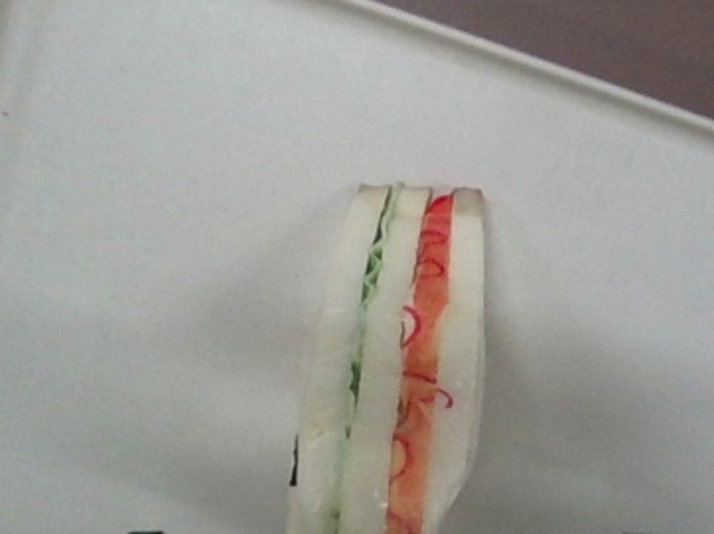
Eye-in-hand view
Work out which of the cream tray at pixel (119, 211) and the sandwich at pixel (391, 406) is closer to the camera. -> The sandwich.
Camera distance of the spot at pixel (210, 430)? -> 30.1 centimetres.
Looking at this photo, what's the depth of the spot at pixel (403, 456)? -> 21.0 centimetres.
I'd like the distance from the camera to the spot at pixel (188, 46). -> 28.4 centimetres.
the depth at the spot at pixel (584, 14)? -> 27.1 centimetres.
The spot at pixel (417, 111): less than 20 centimetres from camera? Reply YES or NO. -> NO.
Give the depth of the spot at pixel (381, 251) relative to the camera. -> 25.6 centimetres.
Compute the depth of the spot at pixel (480, 205) in camera coordinates. -> 27.5 centimetres.
